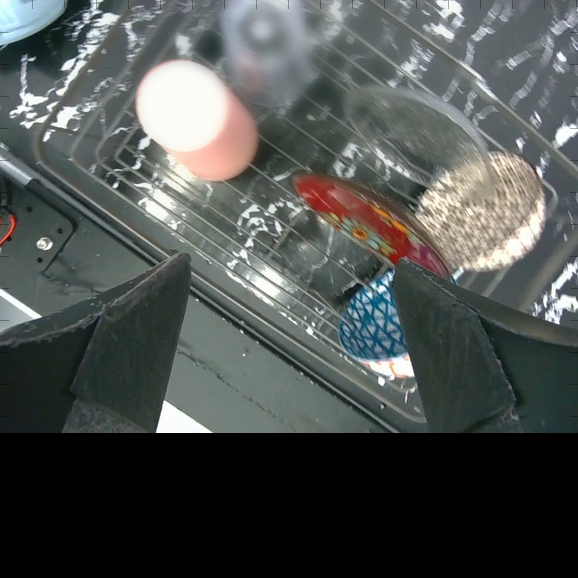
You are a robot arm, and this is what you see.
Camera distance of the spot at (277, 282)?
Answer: Approximately 40.2 cm
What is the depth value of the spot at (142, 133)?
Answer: Approximately 38.7 cm
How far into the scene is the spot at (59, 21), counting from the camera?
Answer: Approximately 37.6 cm
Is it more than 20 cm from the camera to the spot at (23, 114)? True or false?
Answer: True
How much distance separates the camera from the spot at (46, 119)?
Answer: Approximately 38.1 cm
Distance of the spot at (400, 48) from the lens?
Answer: Approximately 38.6 cm
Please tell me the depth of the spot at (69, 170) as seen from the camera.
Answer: Approximately 39.0 cm
